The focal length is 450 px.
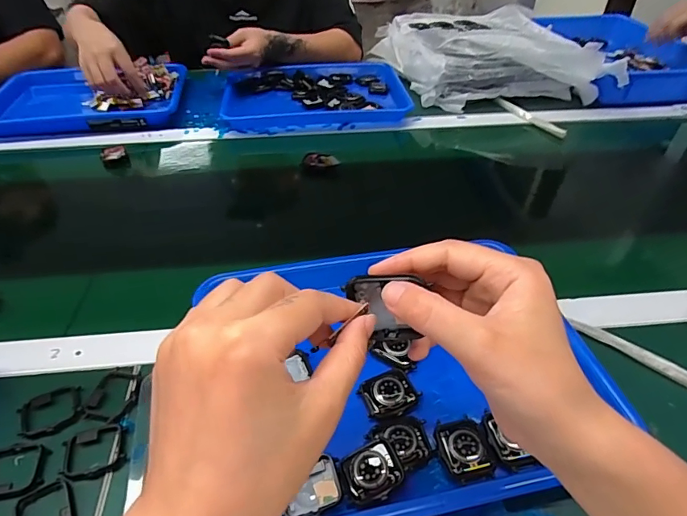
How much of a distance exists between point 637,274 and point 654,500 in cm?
61.5

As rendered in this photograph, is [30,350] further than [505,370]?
Yes

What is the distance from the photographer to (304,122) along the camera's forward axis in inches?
29.67

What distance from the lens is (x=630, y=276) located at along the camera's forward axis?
72.8 centimetres

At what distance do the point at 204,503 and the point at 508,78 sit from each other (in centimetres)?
80.8

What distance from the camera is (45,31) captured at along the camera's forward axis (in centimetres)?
93.3

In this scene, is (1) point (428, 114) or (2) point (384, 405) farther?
(1) point (428, 114)

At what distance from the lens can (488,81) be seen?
768mm

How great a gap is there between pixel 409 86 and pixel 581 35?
47.1 cm

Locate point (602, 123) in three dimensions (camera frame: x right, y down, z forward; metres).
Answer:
(0.440, -0.228, 0.769)

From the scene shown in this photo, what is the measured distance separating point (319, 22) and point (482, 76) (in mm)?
437

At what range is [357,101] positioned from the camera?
30.84 inches

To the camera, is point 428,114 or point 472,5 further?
point 472,5

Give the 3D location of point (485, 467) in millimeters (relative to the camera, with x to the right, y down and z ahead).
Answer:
(102, 150, 324)

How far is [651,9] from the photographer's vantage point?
1290 millimetres

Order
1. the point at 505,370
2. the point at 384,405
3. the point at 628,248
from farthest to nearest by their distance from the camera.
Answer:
the point at 628,248 > the point at 384,405 > the point at 505,370

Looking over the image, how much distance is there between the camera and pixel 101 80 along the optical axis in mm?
730

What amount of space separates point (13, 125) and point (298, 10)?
0.618 metres

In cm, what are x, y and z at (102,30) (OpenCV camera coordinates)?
(-40.5, -38.3, 75.2)

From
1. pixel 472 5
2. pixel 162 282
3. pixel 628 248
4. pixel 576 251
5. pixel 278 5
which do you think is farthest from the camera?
pixel 472 5

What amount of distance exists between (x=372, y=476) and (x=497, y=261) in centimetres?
18.0

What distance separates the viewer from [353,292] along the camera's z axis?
24.1cm

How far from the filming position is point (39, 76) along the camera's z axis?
0.873 meters
